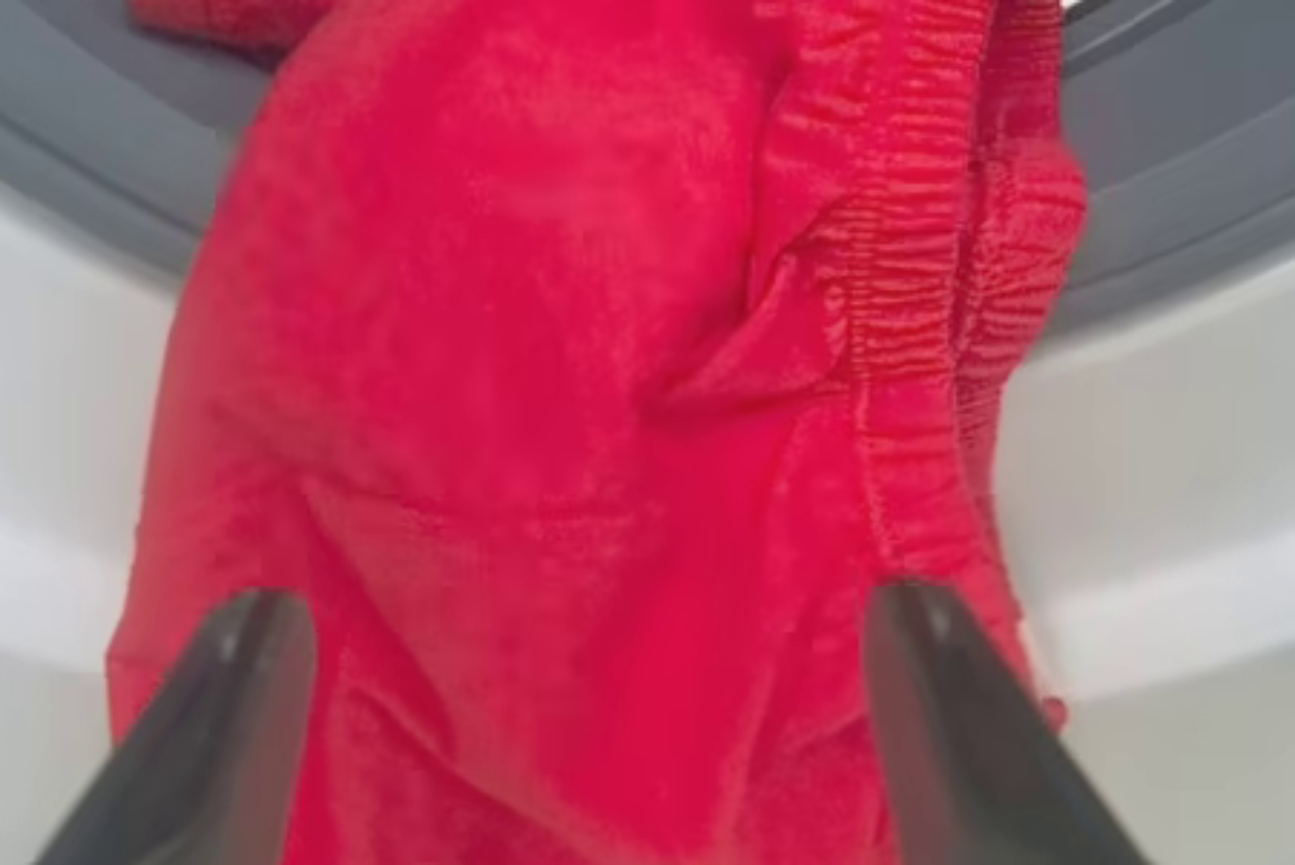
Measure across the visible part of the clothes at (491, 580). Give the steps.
Physical size: about 13.4 cm
Endpoints: (126, 594), (1004, 562)
Size in pixels = sqrt((1004 - 126)^2 + (594 - 562)^2) = 879 px
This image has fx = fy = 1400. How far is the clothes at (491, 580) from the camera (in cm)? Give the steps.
Depth = focal length * physical size / size in pixels = 1400 * 13.4 / 879 = 21.3 cm
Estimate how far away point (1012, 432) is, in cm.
25.9
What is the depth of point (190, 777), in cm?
8.2
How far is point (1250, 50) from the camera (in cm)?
23.6
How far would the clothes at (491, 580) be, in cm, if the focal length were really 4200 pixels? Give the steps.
Depth = focal length * physical size / size in pixels = 4200 * 13.4 / 879 = 64.0 cm
